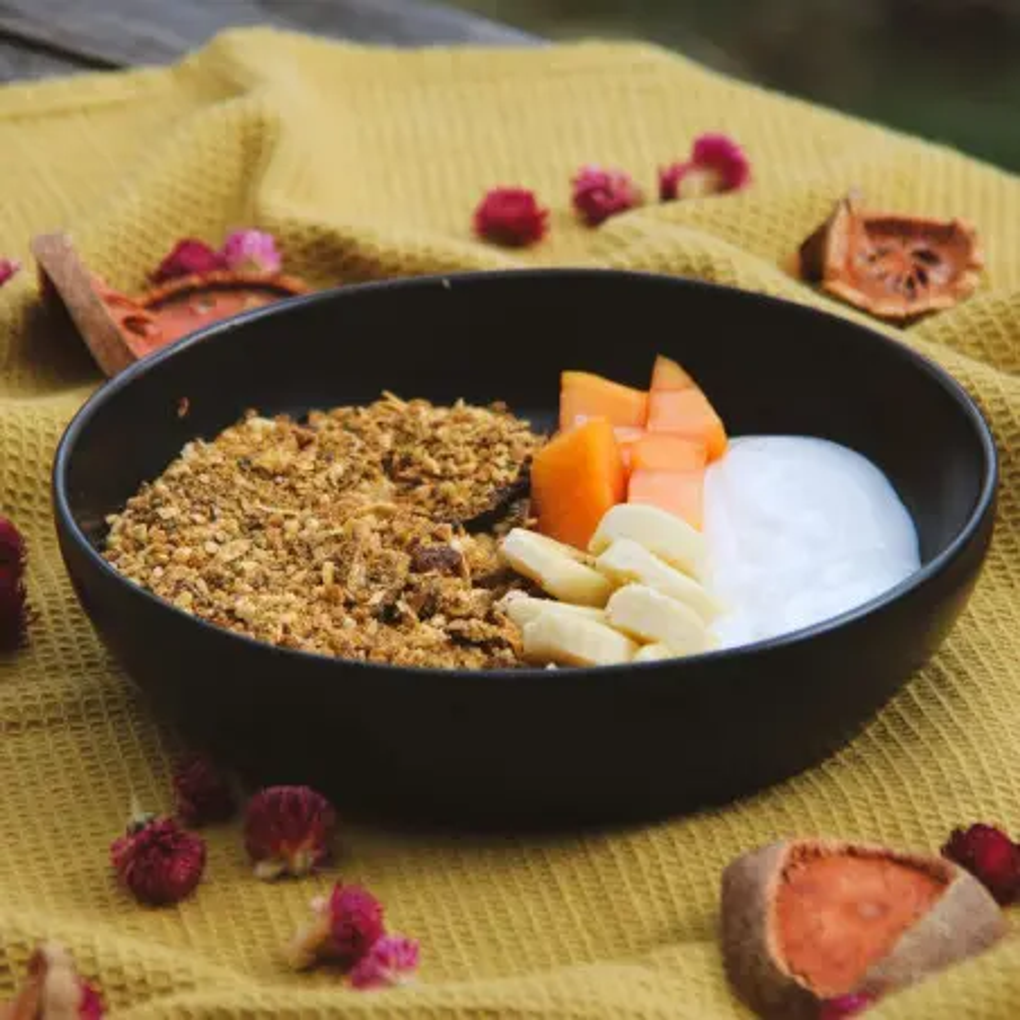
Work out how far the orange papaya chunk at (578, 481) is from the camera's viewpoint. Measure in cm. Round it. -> 63 centimetres
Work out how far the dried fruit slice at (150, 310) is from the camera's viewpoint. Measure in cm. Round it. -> 75 centimetres
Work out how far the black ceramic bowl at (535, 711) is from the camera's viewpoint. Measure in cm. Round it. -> 54 centimetres
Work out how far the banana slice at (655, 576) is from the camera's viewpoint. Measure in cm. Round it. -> 58 centimetres
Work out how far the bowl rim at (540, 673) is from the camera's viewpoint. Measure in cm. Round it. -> 53 centimetres
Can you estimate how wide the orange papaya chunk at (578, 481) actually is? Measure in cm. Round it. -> 2 centimetres
